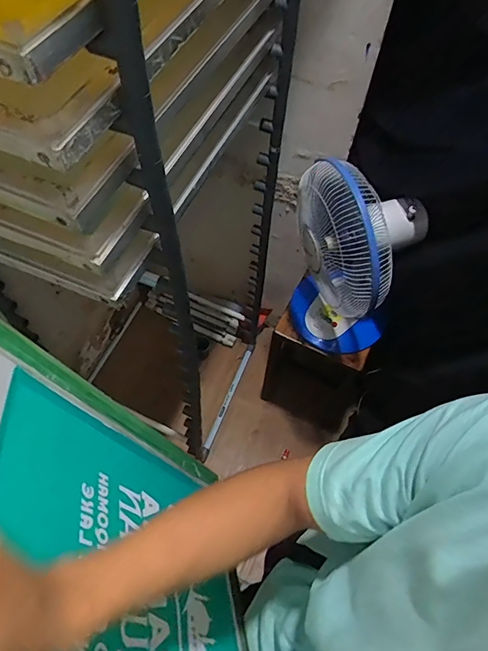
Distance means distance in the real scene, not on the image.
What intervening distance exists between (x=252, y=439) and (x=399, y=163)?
41.01 inches

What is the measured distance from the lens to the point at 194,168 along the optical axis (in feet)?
2.330

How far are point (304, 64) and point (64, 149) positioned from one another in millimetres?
898

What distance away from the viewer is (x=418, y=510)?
0.991 ft

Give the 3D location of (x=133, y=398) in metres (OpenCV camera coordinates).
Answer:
(-0.425, 0.282, 1.639)

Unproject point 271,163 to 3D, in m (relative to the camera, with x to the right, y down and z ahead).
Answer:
(0.067, -0.393, 1.033)

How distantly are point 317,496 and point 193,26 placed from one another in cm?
55.1

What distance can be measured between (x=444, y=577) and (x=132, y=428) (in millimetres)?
417

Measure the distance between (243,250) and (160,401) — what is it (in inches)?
26.30

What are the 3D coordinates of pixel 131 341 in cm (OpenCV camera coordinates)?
(-43.7, 6.4, 165.5)

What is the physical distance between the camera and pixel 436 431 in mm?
309

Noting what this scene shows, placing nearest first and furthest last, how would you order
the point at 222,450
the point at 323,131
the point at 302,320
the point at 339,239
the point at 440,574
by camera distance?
the point at 440,574 < the point at 339,239 < the point at 323,131 < the point at 302,320 < the point at 222,450

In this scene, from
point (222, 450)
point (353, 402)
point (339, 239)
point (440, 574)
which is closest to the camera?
point (440, 574)

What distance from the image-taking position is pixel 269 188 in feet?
3.650

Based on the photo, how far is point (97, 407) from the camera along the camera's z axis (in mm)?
526

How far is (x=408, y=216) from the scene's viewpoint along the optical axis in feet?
2.975

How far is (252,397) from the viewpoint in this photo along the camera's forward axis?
162.1 cm

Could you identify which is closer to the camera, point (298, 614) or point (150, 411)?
point (298, 614)

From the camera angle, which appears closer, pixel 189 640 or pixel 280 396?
pixel 189 640

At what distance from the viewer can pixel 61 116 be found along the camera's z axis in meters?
0.397

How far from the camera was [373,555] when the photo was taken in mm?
349

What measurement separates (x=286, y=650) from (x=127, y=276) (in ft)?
1.650

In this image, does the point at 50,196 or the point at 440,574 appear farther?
the point at 50,196
